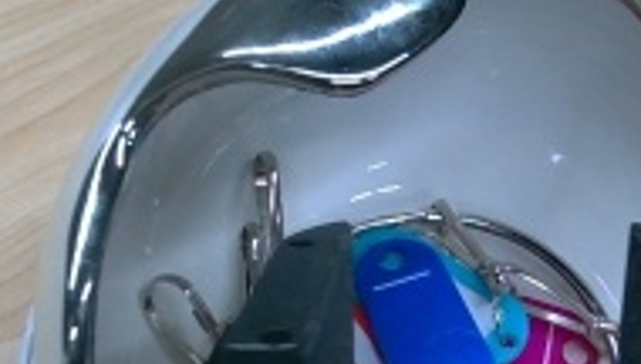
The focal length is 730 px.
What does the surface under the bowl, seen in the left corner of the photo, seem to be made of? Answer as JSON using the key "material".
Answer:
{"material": "wood"}
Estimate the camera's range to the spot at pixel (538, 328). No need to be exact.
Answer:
around 0.17 m
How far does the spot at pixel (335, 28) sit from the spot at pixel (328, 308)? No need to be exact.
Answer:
around 0.04 m
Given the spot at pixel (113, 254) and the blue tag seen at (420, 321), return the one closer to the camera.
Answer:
the spot at pixel (113, 254)
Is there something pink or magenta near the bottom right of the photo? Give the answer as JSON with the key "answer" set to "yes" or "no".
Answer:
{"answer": "yes"}
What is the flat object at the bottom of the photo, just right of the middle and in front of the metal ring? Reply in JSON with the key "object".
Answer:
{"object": "blue key tag"}
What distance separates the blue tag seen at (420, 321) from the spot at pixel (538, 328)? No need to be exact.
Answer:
around 0.03 m
